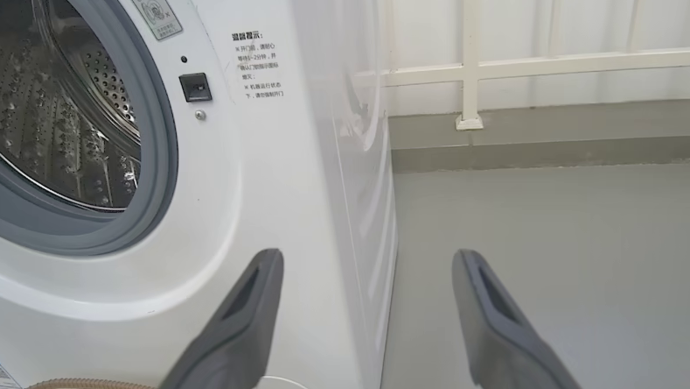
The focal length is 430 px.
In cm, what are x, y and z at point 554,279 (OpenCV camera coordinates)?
(34.9, 14.1, 70.2)

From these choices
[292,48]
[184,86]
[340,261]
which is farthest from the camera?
[340,261]

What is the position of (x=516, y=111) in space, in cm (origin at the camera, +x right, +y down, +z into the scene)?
(45.7, -21.9, 112.5)

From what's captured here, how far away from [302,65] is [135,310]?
334 mm

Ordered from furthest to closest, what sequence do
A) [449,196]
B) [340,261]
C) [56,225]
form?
[449,196] → [56,225] → [340,261]

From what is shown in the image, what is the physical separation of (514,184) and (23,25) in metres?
0.949

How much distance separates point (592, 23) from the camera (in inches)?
37.10

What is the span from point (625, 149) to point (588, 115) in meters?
0.154

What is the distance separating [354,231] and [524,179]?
681 mm

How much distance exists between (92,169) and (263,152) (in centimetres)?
41.9

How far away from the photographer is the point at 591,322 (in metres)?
0.614

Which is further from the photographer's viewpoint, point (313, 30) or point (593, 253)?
point (593, 253)

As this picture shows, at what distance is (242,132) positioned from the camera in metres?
0.324

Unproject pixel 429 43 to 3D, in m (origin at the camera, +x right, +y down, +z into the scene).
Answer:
(0.206, -0.363, 1.024)

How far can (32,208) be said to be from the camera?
1.608ft

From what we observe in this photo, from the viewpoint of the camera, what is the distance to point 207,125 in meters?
0.347

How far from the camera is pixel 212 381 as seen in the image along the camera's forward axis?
6.5 centimetres

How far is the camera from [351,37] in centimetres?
40.9

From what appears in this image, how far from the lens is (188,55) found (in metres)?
0.320

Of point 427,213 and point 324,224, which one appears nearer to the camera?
point 324,224

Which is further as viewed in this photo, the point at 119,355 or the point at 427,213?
the point at 427,213

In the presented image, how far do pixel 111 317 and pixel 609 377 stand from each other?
1.990 feet

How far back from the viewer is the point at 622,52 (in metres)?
0.962
